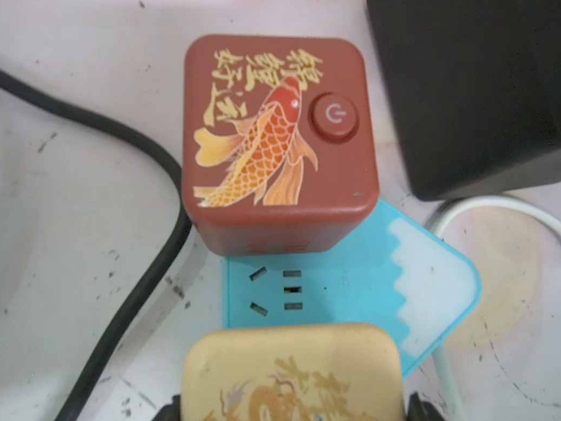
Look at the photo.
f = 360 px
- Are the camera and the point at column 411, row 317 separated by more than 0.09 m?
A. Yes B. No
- A. Yes
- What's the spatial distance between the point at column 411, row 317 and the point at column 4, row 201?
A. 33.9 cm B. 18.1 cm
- B. 18.1 cm
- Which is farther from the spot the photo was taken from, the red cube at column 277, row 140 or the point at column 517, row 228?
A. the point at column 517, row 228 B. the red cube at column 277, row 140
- A. the point at column 517, row 228
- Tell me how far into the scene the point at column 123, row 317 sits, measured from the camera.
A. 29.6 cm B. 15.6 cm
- B. 15.6 cm
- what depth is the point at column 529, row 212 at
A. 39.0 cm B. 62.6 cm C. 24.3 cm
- C. 24.3 cm
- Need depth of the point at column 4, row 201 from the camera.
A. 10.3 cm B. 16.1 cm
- B. 16.1 cm
